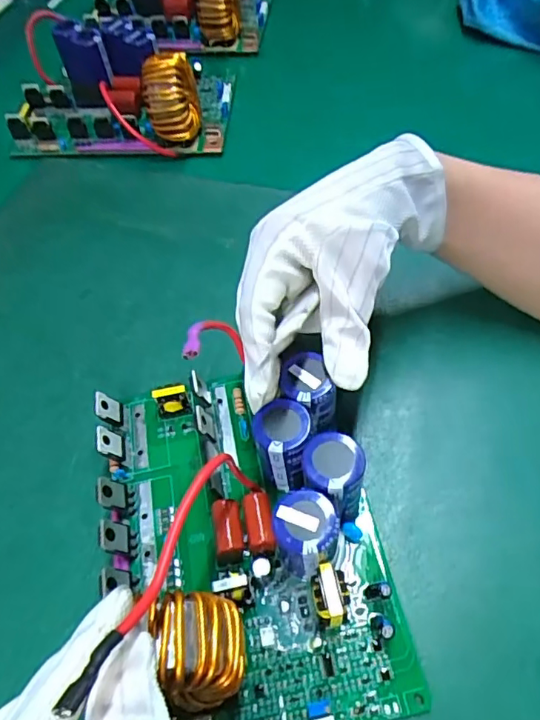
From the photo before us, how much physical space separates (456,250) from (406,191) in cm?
5.6

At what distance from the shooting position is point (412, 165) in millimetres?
284

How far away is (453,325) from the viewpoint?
0.360 metres

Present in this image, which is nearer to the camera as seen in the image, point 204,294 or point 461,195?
point 461,195

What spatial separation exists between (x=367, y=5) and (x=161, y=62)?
1.296 feet

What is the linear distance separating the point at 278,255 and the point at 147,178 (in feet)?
0.836

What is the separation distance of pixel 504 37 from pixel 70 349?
52.3 centimetres

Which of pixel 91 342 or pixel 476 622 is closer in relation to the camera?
pixel 476 622

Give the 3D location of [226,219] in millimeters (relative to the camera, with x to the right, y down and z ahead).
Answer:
(-35, -114, 445)

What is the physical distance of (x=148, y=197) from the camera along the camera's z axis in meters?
0.460

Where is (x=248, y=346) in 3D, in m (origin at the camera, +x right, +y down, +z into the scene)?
(-0.011, -0.007, 0.274)

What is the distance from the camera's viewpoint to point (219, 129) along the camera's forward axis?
1.636ft

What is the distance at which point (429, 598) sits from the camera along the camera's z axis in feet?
0.861

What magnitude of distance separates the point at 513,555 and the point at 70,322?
0.320 meters

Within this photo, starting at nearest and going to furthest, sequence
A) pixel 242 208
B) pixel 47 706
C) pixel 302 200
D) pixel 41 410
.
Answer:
pixel 47 706 → pixel 302 200 → pixel 41 410 → pixel 242 208

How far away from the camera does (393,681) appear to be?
239 millimetres

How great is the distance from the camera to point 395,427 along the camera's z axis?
12.57 inches

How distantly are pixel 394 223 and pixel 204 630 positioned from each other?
0.213m

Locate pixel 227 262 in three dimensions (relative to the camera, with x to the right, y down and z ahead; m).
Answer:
(-0.032, -0.074, 0.415)

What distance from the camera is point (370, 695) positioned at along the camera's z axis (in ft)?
0.777

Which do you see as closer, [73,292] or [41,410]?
[41,410]

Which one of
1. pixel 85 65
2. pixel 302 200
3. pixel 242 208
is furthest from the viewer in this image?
pixel 85 65

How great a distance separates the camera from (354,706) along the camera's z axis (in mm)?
235
